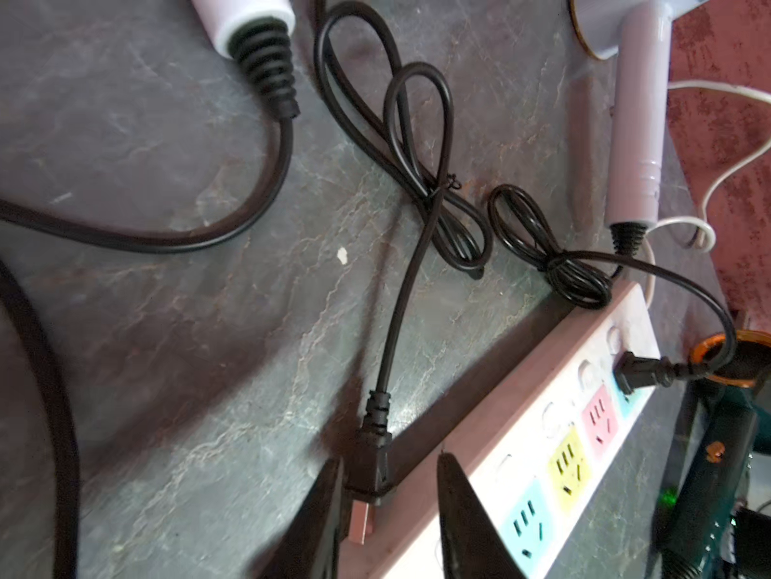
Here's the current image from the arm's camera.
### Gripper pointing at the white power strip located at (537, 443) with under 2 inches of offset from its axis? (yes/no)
No

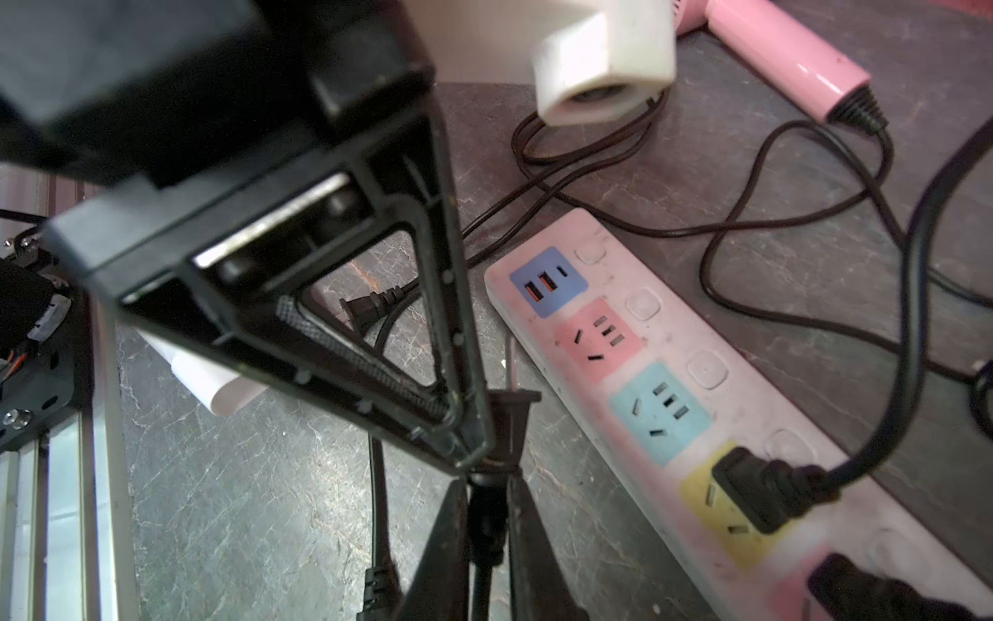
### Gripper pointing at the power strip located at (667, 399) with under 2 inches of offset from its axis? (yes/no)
No

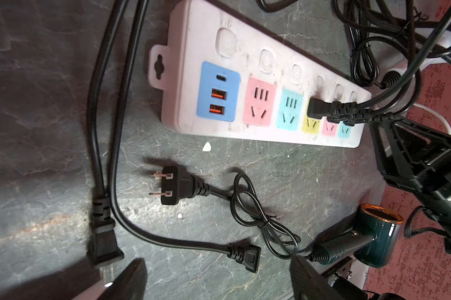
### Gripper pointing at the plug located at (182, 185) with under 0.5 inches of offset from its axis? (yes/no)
No

